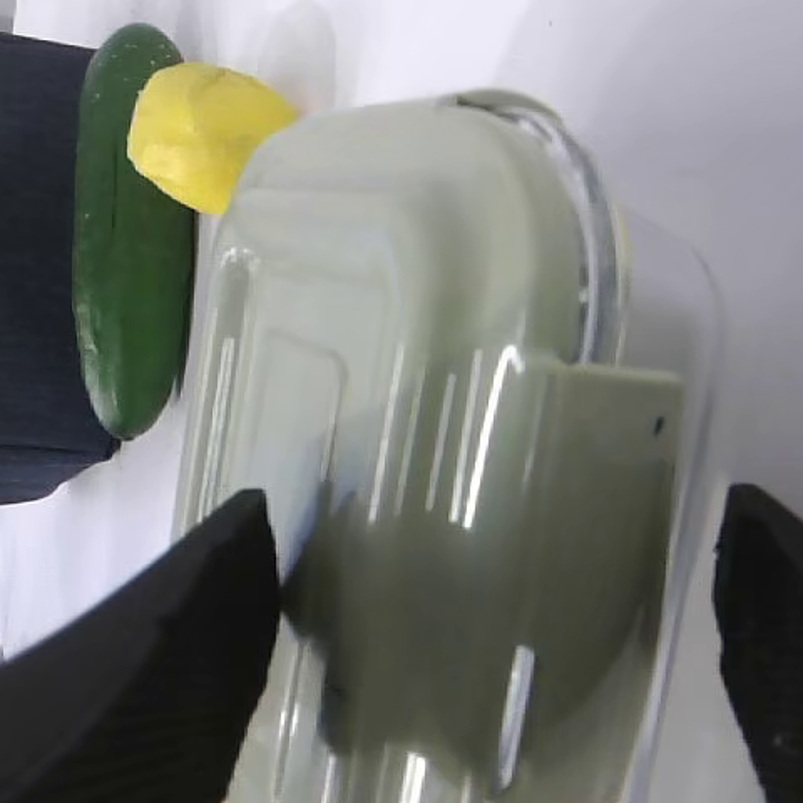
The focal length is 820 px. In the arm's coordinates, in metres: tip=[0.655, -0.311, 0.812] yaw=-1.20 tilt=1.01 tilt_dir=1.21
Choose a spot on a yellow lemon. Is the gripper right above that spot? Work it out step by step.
Yellow lemon: pixel (203, 116)
Spot straight below the gripper: (494, 544)
Gap right in the image ~ -0.150 m
Gap up in the image ~ 0.129 m
Image right, in the arm's axes = (cos(yaw), sin(yaw)) = (cos(-1.20), sin(-1.20)) = (0.362, -0.932)
Image up, in the arm's axes = (-sin(yaw), cos(yaw)) = (0.932, 0.362)
Move = gap right * image right + gap up * image up = -0.150 * (0.362, -0.932) + 0.129 * (0.932, 0.362) = (0.066, 0.186) m
Target = tip + move = (0.655, -0.311) + (0.066, 0.186) = (0.721, -0.125) m
Distance to move = sqrt(0.066**2 + 0.186**2) = 0.197 m
Lined up (within 0.02 m)? 0.197 >= 0.02, so no
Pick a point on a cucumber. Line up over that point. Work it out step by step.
Cucumber: pixel (132, 233)
Spot straight below the gripper: (494, 544)
Gap right in the image ~ -0.246 m
Gap up in the image ~ 0.119 m
Image right, in the arm's axes = (cos(yaw), sin(yaw)) = (cos(-1.20), sin(-1.20)) = (0.362, -0.932)
Image up, in the arm's axes = (-sin(yaw), cos(yaw)) = (0.932, 0.362)
Move = gap right * image right + gap up * image up = -0.246 * (0.362, -0.932) + 0.119 * (0.932, 0.362) = (0.022, 0.272) m
Target = tip + move = (0.655, -0.311) + (0.022, 0.272) = (0.677, -0.039) m
Distance to move = sqrt(0.022**2 + 0.272**2) = 0.273 m
Already lined up (within 0.02 m)? 0.273 >= 0.02, so no
